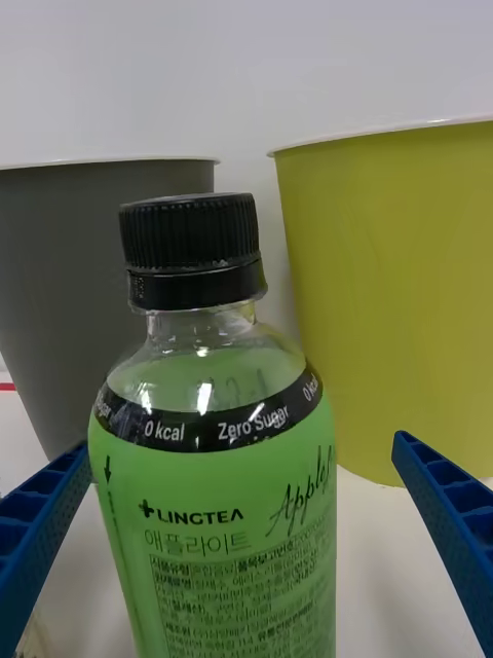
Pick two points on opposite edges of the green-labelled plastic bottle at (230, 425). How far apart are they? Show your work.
Actual size ≈ 5.5 cm
Endpoints: (89, 425), (332, 425)
Size in pixels = 332 - 89 = 243 px
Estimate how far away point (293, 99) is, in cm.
34.8
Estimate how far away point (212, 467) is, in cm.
7.7
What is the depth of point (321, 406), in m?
0.092
